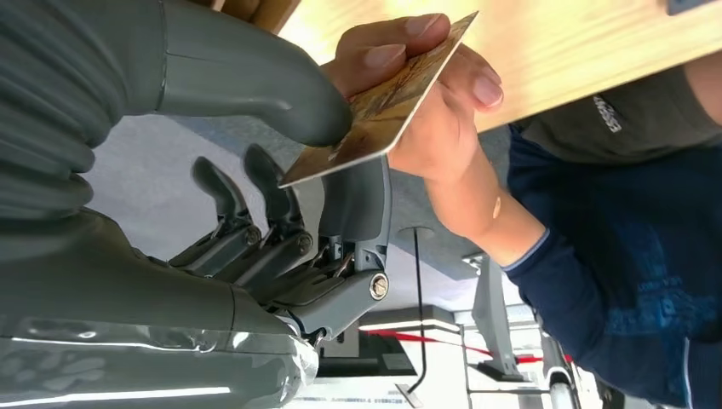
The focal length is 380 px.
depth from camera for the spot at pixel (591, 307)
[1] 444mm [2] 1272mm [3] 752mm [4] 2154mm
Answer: 1
